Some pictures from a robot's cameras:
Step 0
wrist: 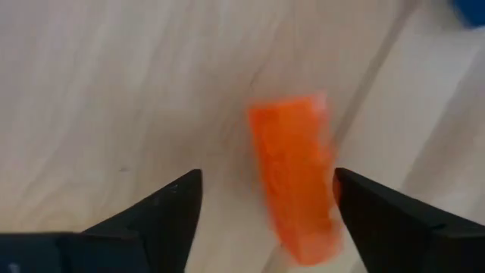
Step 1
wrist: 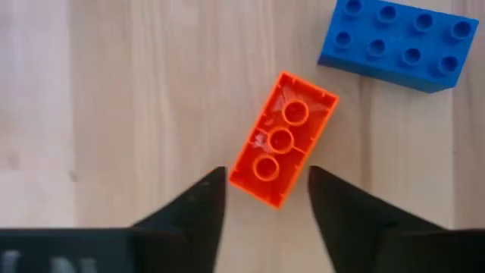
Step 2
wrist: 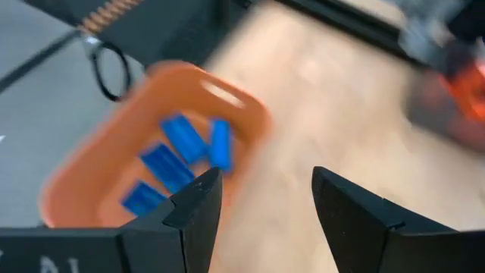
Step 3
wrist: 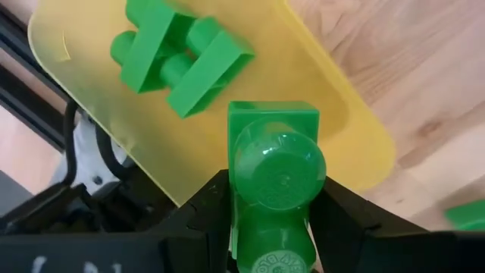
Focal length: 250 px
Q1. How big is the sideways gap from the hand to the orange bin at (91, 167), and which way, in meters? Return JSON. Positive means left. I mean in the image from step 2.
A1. {"left_m": 0.156}

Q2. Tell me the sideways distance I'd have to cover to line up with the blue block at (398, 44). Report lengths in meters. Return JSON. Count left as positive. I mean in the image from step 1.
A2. {"left_m": -0.064}

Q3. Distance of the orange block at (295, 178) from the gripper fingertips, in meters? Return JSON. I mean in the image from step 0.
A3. {"estimate_m": 0.015}

